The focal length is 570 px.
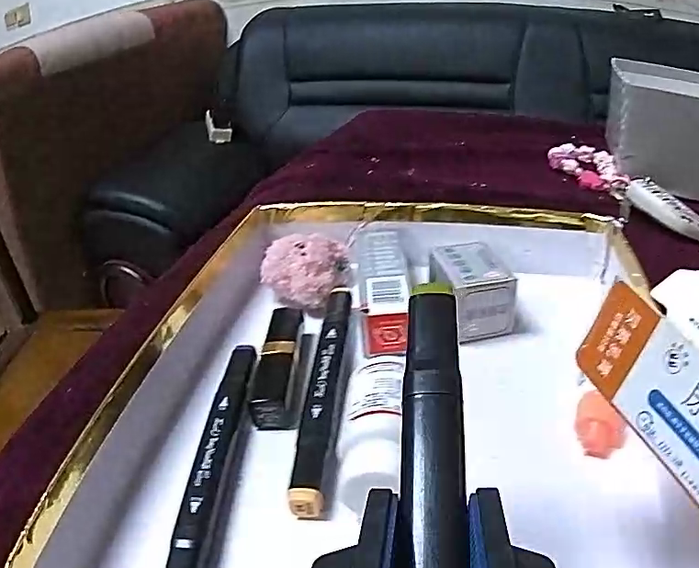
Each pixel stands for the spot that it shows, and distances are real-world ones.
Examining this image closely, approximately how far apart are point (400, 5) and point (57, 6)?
143.1cm

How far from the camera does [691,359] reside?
0.115 meters

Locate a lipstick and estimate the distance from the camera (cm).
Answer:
(276, 368), 26.1 cm

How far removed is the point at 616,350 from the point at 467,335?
0.150 metres

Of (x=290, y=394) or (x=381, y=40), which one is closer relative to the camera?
(x=290, y=394)

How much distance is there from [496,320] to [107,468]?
20.2 centimetres

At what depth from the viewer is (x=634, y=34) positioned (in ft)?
4.208

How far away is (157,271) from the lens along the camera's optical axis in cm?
127.8

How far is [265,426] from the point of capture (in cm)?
24.6

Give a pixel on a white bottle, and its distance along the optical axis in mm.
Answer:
[373,405], 208 mm

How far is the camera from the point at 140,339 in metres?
0.313

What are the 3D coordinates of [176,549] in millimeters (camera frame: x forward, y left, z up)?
(181, 65, -92)

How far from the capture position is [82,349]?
31.89 inches

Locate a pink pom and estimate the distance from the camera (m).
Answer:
[302, 266], 0.322 m

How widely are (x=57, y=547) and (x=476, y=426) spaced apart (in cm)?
18.2

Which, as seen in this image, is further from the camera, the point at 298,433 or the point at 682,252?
the point at 682,252

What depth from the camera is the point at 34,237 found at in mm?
1161

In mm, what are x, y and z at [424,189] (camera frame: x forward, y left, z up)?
(473, -62, 81)

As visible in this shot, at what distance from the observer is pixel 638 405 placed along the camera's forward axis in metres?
0.131

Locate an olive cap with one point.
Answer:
(433, 389)

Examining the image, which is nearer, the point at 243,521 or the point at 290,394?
the point at 243,521

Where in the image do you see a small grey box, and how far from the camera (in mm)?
[475,291], 277 mm
